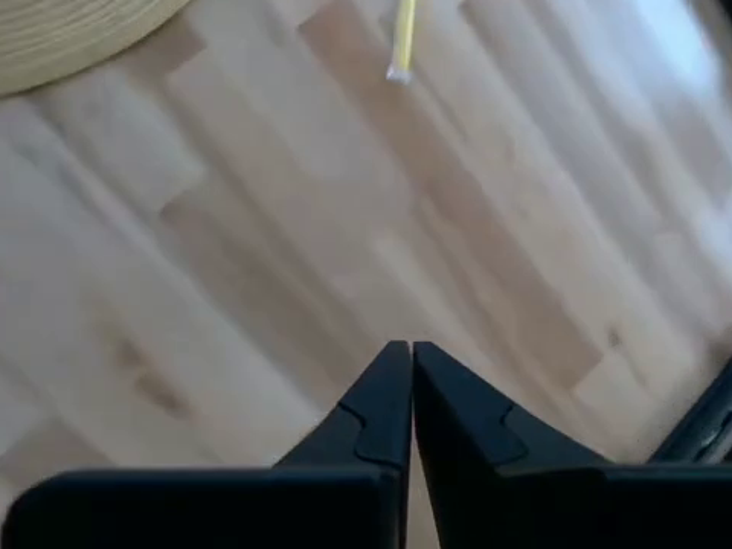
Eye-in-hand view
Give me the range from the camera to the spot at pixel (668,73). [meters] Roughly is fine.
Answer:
0.35
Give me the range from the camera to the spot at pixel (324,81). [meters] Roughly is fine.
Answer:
0.27
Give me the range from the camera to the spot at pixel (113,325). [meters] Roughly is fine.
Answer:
0.24
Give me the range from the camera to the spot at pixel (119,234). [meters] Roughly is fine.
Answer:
0.24
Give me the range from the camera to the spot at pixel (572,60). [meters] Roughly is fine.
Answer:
0.32
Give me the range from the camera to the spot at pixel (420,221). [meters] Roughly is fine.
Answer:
0.29
